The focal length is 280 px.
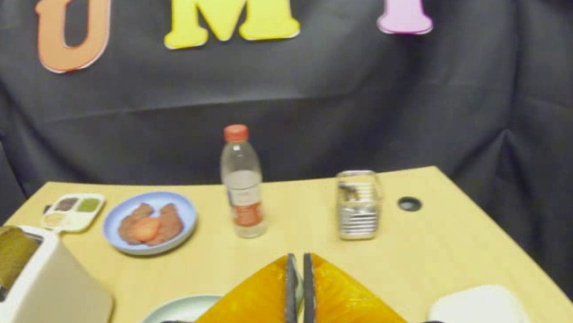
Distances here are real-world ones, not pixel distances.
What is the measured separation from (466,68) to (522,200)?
22.12 inches

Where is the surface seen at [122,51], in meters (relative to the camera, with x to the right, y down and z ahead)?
(-0.468, -0.332, 0.636)

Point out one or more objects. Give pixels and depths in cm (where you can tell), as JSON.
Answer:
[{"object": "white tray", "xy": [481, 319], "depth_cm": 24.6}, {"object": "clear bottle", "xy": [242, 183]}, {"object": "shiny metal holder", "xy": [358, 206], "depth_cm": 48.2}, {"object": "pale wooden counter", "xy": [439, 253], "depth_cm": 41.1}, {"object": "blue plate", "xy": [179, 210], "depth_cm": 57.7}, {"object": "small divided dish", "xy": [73, 210], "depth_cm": 54.5}]

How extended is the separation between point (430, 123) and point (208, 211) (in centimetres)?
69.0

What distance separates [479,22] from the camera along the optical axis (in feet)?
2.017

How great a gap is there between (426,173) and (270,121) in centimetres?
44.1

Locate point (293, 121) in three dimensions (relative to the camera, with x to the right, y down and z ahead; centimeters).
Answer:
(2.0, -12.3, 75.7)

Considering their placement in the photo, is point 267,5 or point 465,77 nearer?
point 267,5

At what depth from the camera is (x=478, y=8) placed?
23.32 inches

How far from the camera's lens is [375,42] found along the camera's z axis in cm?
66.7

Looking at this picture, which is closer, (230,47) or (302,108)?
(230,47)

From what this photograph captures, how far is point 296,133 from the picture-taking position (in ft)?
2.541

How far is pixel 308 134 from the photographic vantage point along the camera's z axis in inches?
30.63

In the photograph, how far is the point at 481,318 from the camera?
0.247 m

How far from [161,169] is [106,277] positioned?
46.4cm

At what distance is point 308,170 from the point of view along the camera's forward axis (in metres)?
0.832

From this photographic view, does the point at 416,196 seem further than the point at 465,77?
No

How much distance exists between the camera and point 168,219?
1.783ft
